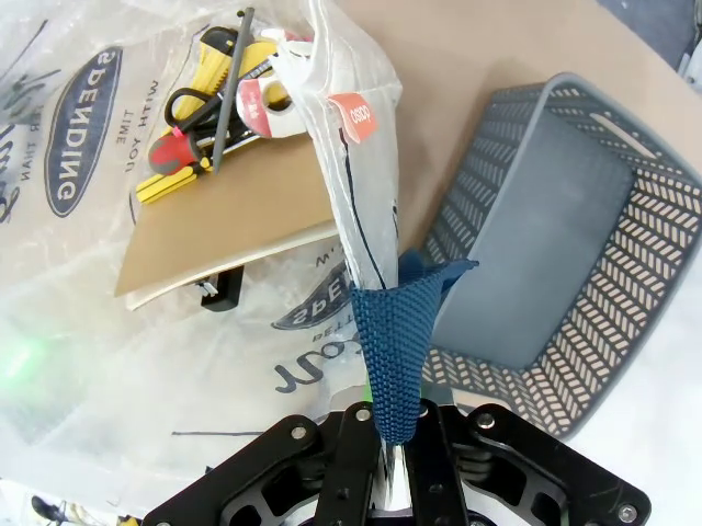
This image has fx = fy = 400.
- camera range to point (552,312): 42.5 centimetres
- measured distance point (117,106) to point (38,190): 15.3 centimetres
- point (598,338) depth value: 36.3 centimetres
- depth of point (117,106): 33.1 centimetres
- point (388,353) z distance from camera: 9.8 centimetres
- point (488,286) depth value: 40.7 centimetres
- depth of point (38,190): 35.7 centimetres
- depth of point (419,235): 40.4 centimetres
